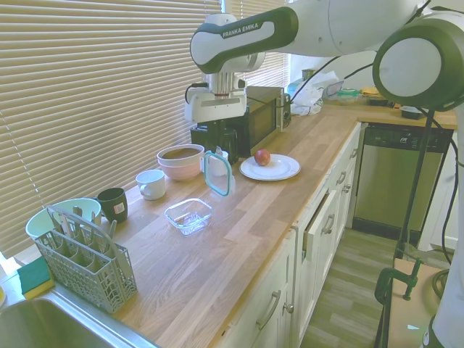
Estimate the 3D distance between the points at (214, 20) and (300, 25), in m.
0.278
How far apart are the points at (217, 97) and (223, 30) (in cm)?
22.3
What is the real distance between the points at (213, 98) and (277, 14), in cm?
30.7
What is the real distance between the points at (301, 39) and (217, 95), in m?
0.308
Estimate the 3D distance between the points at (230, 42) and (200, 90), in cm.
20.5
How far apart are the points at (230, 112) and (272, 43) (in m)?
0.322
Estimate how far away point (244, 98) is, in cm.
82.2
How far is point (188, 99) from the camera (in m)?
0.713
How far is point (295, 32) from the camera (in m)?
0.475
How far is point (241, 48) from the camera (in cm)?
53.3
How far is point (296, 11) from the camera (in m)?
0.469
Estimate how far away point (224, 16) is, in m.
0.669
